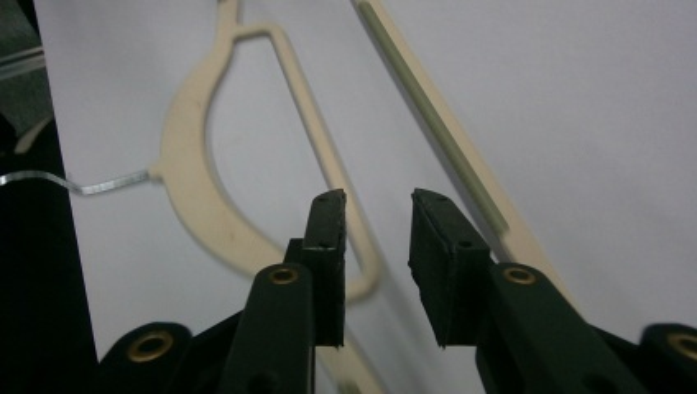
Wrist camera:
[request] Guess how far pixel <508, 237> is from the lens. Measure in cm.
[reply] The distance between the lens and pixel <508, 237> is 13.0 cm.
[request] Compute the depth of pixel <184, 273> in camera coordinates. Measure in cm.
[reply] Pixel <184, 273> has a depth from the camera of 13.0 cm.
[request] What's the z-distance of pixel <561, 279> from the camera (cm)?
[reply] The distance between the lens and pixel <561, 279> is 13.0 cm.
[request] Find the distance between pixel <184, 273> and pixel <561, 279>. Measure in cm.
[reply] The distance separating pixel <184, 273> and pixel <561, 279> is roughly 13.8 cm.
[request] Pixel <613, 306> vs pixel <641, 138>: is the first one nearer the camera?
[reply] yes
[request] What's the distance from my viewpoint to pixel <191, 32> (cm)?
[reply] In this image, the depth of pixel <191, 32> is roughly 19.2 cm.
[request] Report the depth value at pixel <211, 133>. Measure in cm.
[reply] Seen from the camera, pixel <211, 133> lies at a depth of 16.0 cm.
